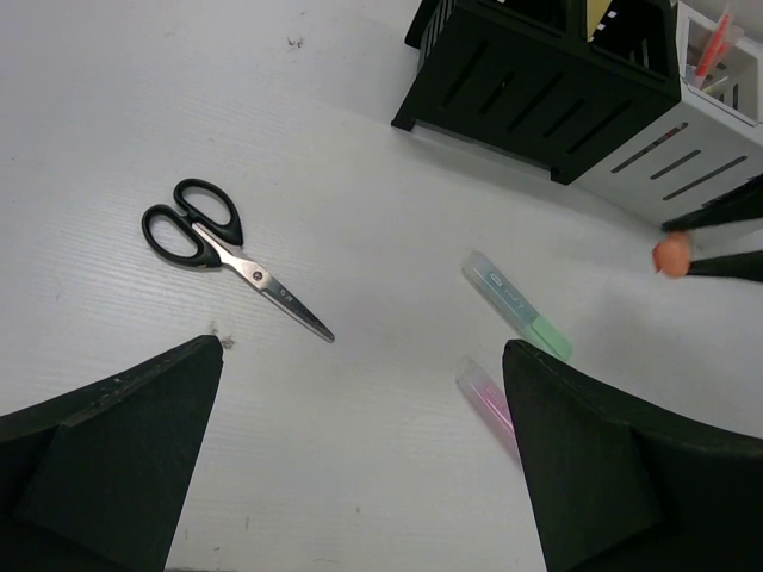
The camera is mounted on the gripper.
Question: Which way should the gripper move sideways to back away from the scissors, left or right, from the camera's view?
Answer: right

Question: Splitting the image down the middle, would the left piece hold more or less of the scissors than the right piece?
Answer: more

